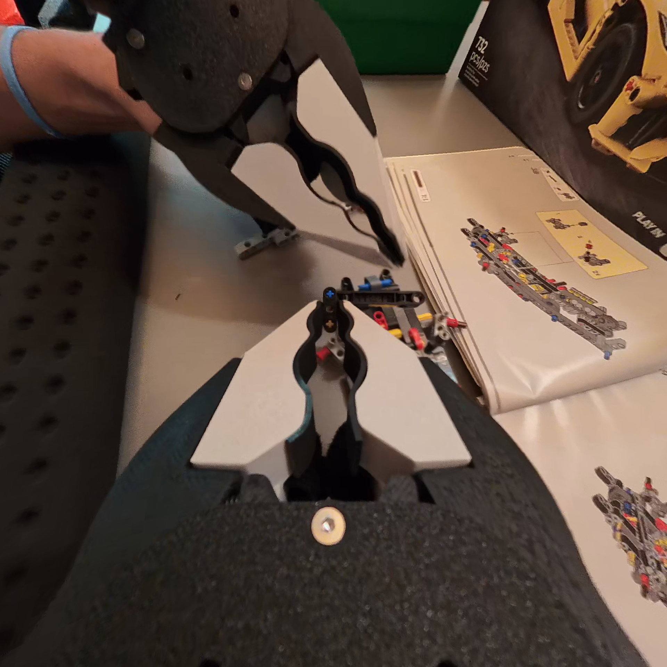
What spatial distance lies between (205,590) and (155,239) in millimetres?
252

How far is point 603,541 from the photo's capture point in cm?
16.4

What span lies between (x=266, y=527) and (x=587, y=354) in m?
0.24

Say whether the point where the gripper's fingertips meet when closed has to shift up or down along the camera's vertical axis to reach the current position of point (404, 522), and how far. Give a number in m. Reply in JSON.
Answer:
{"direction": "down", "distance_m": 0.049}

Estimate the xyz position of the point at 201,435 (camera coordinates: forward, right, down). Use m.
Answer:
(0.070, -0.033, 0.025)

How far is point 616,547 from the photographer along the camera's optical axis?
16.3cm

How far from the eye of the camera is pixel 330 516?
5.2cm

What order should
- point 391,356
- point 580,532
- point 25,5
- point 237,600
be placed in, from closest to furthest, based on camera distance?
point 237,600 < point 391,356 < point 580,532 < point 25,5

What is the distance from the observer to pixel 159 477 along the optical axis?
2.39 inches

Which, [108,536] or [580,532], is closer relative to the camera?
[108,536]

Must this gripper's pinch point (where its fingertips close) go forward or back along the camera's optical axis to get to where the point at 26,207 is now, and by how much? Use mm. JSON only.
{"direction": "forward", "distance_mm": 51}

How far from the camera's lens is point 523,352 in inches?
7.85

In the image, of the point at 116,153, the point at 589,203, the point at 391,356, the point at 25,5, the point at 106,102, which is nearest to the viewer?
the point at 391,356

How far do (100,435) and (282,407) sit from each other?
144mm

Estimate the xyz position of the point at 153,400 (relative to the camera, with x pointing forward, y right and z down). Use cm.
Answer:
(17.7, -11.4, 4.2)

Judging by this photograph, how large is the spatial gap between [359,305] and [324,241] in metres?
0.04

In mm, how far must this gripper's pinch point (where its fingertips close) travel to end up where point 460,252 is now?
157

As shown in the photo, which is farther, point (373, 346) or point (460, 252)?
point (460, 252)

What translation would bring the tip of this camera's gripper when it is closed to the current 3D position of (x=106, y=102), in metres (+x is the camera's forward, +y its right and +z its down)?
(0.037, -0.152, -0.141)

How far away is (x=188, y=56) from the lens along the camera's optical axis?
4.57 inches

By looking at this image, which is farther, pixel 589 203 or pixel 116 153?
pixel 589 203

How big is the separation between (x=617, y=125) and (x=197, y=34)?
34.7 cm

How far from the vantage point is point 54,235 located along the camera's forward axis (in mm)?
195

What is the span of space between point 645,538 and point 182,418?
0.865 feet

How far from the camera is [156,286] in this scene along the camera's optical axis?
0.21 m

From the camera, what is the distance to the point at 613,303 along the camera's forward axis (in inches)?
8.46

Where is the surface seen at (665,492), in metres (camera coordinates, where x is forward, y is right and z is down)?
(0.178, 0.211, 0.101)
